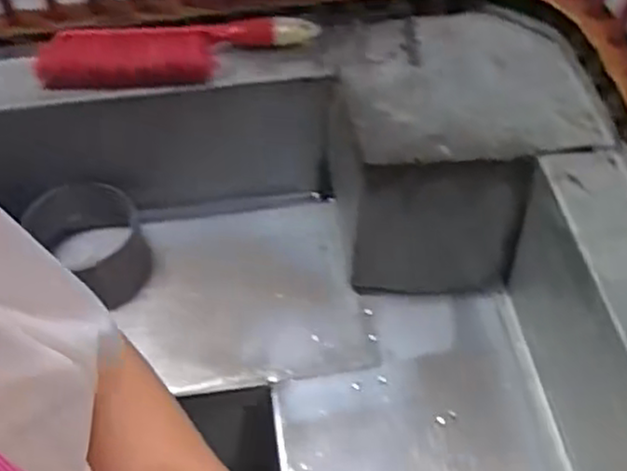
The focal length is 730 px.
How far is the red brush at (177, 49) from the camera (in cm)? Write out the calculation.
Edges: (35, 57), (313, 39)
Real span across the line of sight ≈ 31.4 cm
Span in pixels = sqrt((313 - 35)^2 + (57 - 39)^2) = 279 px
Distance = focal length * real span / span in pixels = 730 * 31.4 / 279 = 82.2 cm
